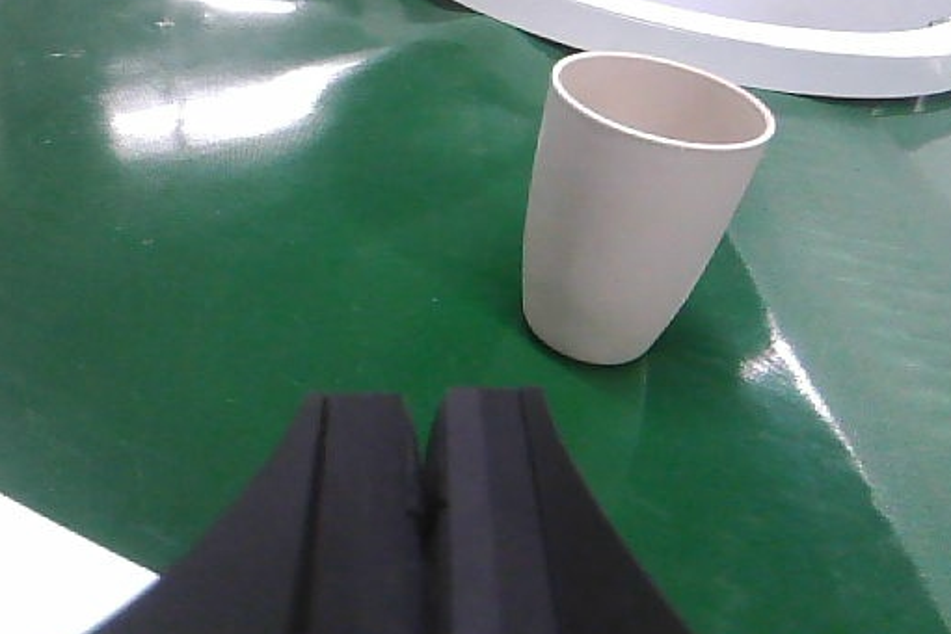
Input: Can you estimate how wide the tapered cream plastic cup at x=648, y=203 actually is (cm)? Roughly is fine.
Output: 7 cm
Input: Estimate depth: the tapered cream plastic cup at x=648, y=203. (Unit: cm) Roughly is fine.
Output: 30 cm
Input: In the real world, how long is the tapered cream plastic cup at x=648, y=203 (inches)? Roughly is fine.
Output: 5 in
